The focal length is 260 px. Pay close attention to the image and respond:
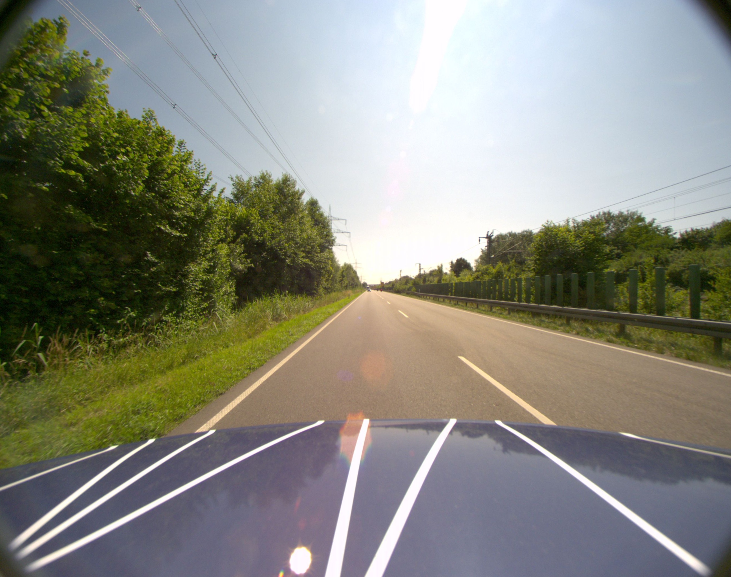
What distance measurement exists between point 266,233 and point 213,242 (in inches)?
211

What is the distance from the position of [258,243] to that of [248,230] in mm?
908

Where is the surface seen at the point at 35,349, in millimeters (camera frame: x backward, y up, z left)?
(-4515, -1025, 5823)

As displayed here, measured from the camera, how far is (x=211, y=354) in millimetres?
7061

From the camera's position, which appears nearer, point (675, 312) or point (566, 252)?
point (675, 312)

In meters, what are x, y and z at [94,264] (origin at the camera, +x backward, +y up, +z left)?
(-6.06, 0.62, 6.42)

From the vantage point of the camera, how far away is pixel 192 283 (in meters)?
9.19

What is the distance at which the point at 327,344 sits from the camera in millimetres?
7845

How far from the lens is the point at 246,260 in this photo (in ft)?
50.8

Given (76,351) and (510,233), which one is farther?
(510,233)

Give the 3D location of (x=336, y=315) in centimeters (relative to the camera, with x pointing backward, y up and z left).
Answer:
(-1564, -150, 183)

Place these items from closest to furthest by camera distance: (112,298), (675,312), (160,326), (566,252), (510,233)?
(112,298) < (160,326) < (675,312) < (566,252) < (510,233)

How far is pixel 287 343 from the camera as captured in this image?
7.70m

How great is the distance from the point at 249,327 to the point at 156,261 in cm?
353

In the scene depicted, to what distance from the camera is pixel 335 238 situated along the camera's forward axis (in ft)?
94.9

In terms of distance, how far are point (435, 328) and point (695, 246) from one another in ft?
143

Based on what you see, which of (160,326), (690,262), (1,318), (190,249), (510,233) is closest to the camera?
(1,318)

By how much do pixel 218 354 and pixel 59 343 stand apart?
9.80ft

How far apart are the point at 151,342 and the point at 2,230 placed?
3.36 meters

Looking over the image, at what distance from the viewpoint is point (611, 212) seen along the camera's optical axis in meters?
48.7

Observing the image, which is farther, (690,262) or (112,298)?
(690,262)

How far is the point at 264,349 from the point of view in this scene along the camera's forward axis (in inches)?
271

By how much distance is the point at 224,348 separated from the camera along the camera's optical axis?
305 inches
